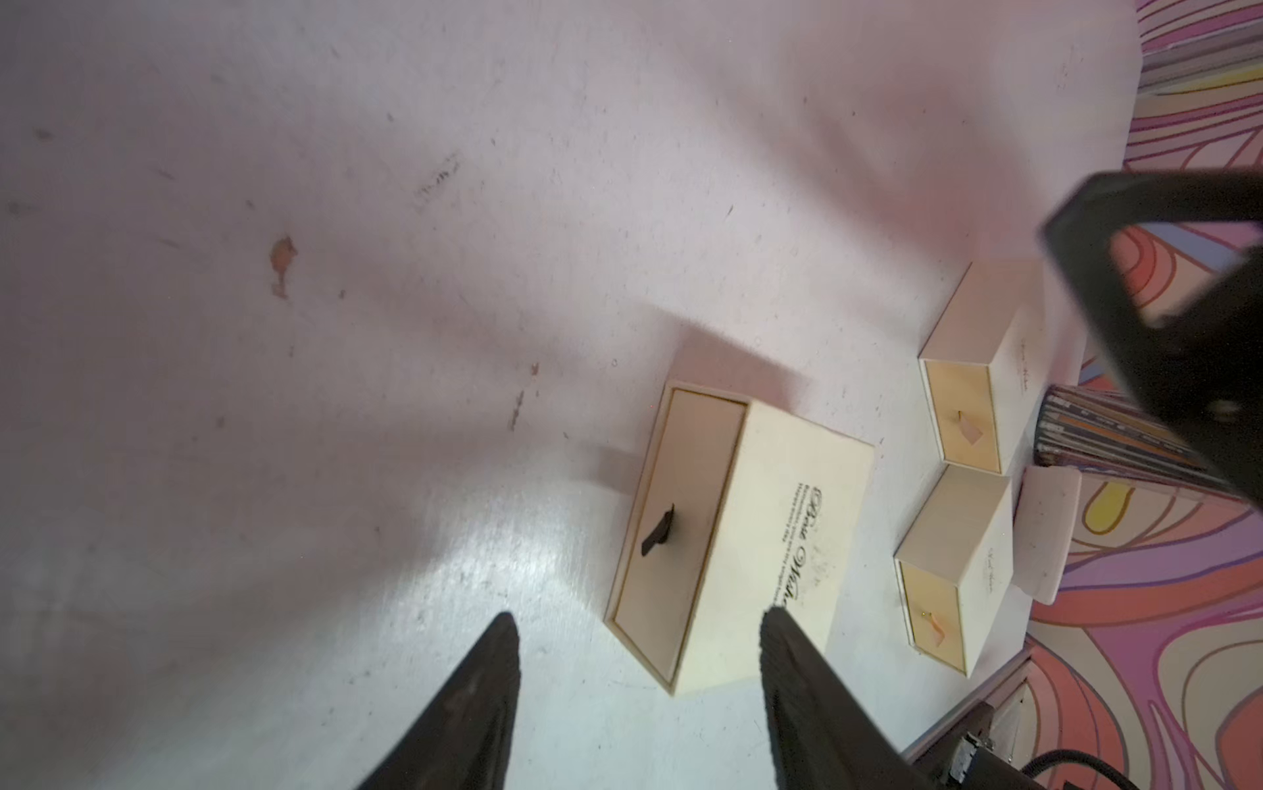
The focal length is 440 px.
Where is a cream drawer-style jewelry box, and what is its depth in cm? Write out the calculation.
Pixel: (747, 500)
Edges: (699, 689), (773, 407)
Size in pixels = √((773 − 699)² + (689 − 407)²) = 292 px
True size ≈ 7.9 cm
Distance from the camera = focal length × true size / size in pixels = 440 × 7.9 / 292 = 11.9 cm
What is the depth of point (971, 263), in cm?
29.2
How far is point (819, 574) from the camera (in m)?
0.151
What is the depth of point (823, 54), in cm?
17.2
